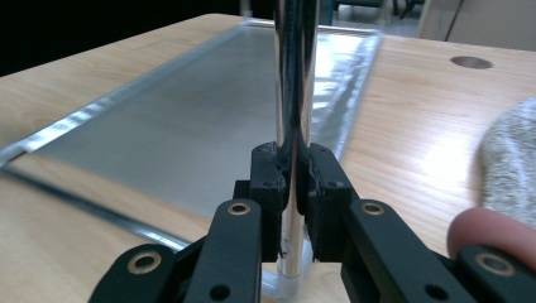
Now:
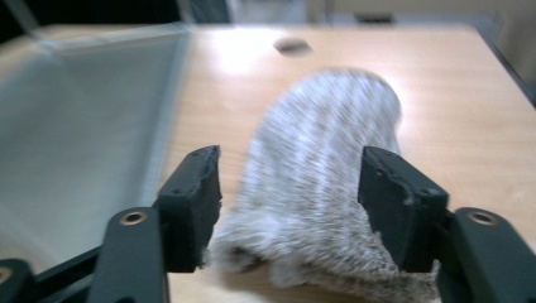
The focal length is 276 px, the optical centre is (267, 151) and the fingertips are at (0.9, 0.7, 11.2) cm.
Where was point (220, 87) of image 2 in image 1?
[404, 86]
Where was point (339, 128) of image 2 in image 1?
out of view
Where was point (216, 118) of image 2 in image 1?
[402, 110]
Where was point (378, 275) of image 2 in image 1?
out of view
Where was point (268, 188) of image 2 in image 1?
out of view
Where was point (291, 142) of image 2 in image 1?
out of view
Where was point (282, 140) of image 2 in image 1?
out of view
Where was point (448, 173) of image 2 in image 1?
out of view
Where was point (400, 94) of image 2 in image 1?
out of view
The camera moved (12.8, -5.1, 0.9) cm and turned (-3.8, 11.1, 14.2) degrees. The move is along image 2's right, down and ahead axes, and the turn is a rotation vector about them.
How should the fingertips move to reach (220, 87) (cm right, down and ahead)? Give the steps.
Match in image 1: (404, 86)
Lens distortion: small
With the camera's turn undone = (404, 86) rotated by (3.8, -11.1, -14.2) degrees = (324, 47)
Parallax in x = 324 - 220 = 104 px
Pixels from centre = 324 - 267 = 57 px
Depth = (focal length · move right - pixels from centre · move ahead) / parallax = (276 · 12.8 - 57 · 0.9) / 104 = (3532.8 - 51.3) / 104 = 3481.5 / 104 = 33.5 cm
Right of the camera = (x - centre x) · depth / focal length = (220 - 267) · 33.5 / 276 = -5.7 cm
Down from the camera = (y - centre y) · depth / focal length = (87 - 151) · 33.5 / 276 = -7.8 cm
Offset = (right, down, depth) - fingertips = (-5.7, -7.8, 33.5) - (0.9, 0.7, 11.2) = (-6.6, -8.5, 22.3) cm
Would closing now pinch that exact spot? no
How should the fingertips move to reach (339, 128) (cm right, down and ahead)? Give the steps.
Match in image 1: out of view, so can't triangulate
Depth by eye ≈ 17.8 cm
Right of the camera = (x - centre x) · depth / focal length = (339 - 267) · 17.8 / 276 = 4.6 cm
Down from the camera = (y - centre y) · depth / focal length = (128 - 151) · 17.8 / 276 = -1.5 cm
Offset = (right, down, depth) - fingertips = (4.6, -1.5, 17.8) - (0.9, 0.7, 11.2) = (3.7, -2.2, 6.6) cm
Would closing now pinch that exact spot? no
